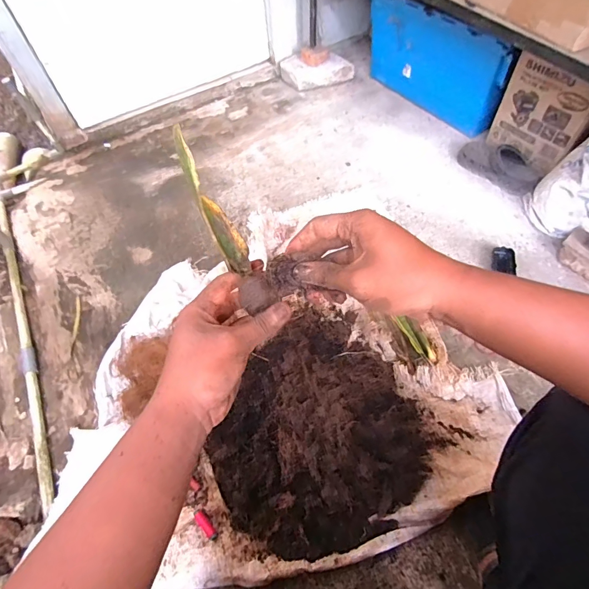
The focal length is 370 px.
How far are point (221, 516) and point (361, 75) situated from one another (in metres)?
1.534

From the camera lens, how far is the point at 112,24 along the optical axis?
1.210m

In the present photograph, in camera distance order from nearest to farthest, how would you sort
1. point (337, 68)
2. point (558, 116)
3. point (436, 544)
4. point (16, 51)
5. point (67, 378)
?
point (436, 544) → point (67, 378) → point (558, 116) → point (16, 51) → point (337, 68)

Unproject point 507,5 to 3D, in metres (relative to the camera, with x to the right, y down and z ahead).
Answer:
(0.470, -0.639, 0.827)

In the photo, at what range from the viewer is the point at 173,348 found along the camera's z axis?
0.306m

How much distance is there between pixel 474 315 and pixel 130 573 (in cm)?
28.8

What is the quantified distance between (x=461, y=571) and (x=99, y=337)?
2.879ft

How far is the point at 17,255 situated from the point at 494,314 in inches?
47.26

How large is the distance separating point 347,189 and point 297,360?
0.577 meters

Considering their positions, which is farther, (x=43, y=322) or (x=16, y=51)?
(x=16, y=51)

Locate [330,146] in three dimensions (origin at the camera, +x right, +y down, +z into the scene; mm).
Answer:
(118, -490, 1236)

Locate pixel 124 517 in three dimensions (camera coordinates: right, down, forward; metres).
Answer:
(-0.109, 0.143, 0.240)

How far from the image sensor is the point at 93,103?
124.3 centimetres

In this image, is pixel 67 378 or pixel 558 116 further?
pixel 558 116

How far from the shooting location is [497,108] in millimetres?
1113

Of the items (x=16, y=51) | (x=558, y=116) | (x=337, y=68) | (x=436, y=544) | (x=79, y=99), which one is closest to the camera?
(x=436, y=544)

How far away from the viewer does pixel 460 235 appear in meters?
0.994

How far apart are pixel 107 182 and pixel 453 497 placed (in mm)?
1237

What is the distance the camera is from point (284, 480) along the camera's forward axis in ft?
2.215

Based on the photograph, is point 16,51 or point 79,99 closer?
point 16,51

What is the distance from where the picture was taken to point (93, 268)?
102.1 cm

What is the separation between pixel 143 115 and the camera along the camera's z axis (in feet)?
4.485

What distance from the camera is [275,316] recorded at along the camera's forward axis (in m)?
0.334
